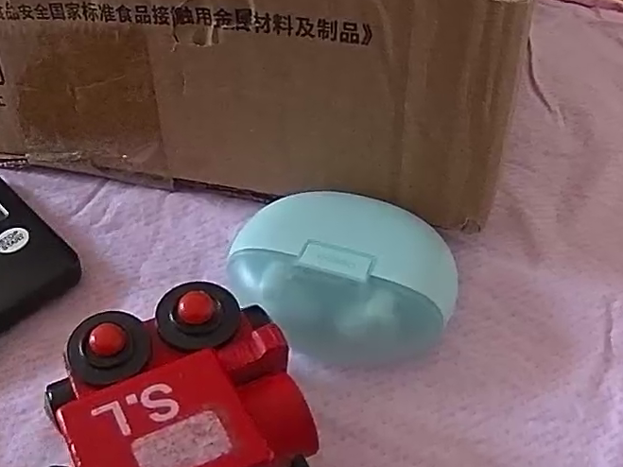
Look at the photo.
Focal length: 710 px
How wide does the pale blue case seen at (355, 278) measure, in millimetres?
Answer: 58 millimetres
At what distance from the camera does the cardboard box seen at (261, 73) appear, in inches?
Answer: 7.0 inches
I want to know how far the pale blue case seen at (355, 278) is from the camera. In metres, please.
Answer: 0.169 metres
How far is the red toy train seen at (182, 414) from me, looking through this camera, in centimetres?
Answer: 13.4 centimetres
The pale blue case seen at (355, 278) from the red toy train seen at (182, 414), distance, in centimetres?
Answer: 5.7 centimetres
